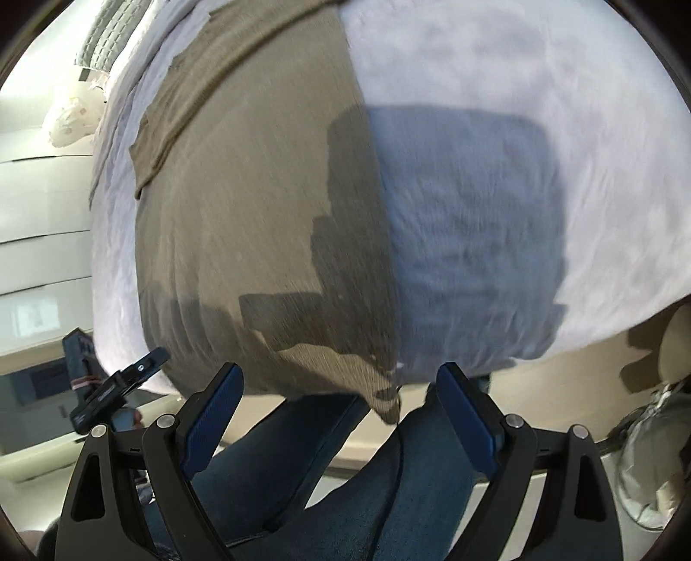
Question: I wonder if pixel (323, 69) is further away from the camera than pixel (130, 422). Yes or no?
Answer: No.

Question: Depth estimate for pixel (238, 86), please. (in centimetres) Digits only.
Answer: 17.4

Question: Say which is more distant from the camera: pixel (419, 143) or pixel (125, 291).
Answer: pixel (125, 291)

